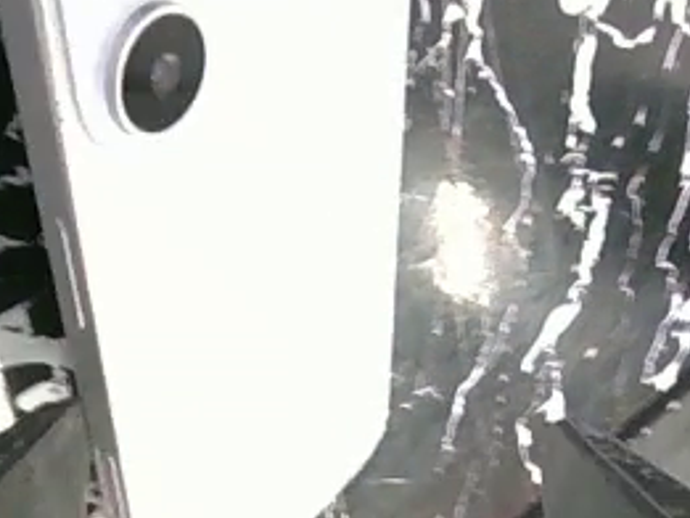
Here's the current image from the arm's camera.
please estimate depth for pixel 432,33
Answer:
About 18.3 cm from the camera.
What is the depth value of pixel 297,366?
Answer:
Its depth is about 17.8 cm.
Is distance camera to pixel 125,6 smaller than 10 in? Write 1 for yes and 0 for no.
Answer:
1
